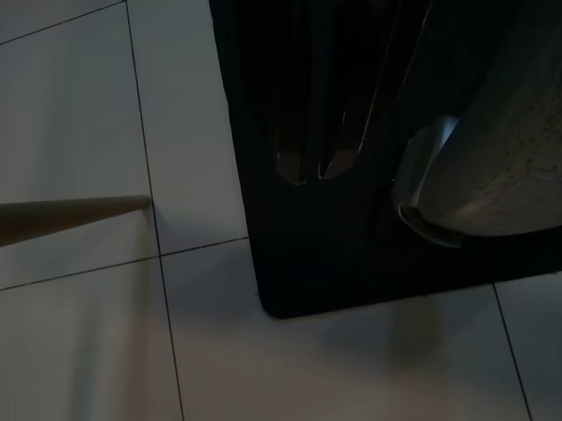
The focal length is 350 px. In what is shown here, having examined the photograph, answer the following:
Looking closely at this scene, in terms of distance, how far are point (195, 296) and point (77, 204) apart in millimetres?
252

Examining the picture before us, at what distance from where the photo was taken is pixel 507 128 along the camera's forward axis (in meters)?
0.146

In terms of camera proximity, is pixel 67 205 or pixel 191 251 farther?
pixel 191 251

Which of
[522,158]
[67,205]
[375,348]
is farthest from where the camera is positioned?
[375,348]

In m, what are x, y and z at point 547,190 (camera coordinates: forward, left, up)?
(0.156, -0.121, 0.011)

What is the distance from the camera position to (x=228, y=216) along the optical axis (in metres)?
0.608

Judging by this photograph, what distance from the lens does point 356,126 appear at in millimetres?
78

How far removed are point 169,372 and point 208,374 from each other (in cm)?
7.1

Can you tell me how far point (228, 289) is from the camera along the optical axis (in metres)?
0.595

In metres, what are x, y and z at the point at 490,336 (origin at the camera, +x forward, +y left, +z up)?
(0.521, -0.317, -0.183)

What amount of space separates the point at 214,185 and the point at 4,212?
32.9 centimetres

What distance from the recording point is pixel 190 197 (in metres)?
0.625

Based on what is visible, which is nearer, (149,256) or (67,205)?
(67,205)

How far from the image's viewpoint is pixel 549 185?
0.152 meters

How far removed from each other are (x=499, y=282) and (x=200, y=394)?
515 mm

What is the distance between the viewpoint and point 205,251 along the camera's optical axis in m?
0.609

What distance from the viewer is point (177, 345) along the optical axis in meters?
0.602

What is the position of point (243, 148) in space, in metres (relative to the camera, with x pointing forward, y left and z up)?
(0.615, 0.066, 0.119)

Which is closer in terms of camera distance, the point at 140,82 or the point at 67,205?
the point at 67,205

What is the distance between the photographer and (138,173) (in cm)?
65.0

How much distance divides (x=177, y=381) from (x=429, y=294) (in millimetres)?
445

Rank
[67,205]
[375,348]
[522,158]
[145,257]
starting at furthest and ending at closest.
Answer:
[145,257] > [375,348] > [67,205] > [522,158]

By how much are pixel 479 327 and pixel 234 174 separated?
464 millimetres
